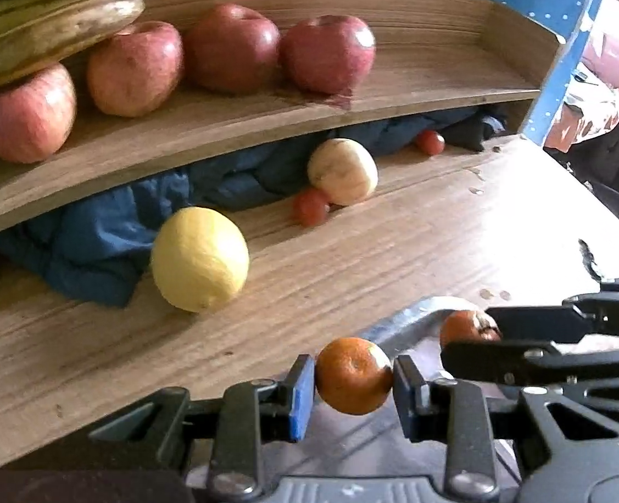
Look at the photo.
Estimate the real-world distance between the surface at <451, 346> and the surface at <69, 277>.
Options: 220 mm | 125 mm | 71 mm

220 mm

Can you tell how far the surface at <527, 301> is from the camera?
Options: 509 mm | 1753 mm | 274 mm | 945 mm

274 mm

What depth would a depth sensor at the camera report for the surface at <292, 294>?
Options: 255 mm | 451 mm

255 mm

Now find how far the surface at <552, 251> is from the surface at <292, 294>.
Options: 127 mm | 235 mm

235 mm

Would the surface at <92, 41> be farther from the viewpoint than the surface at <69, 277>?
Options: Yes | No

No

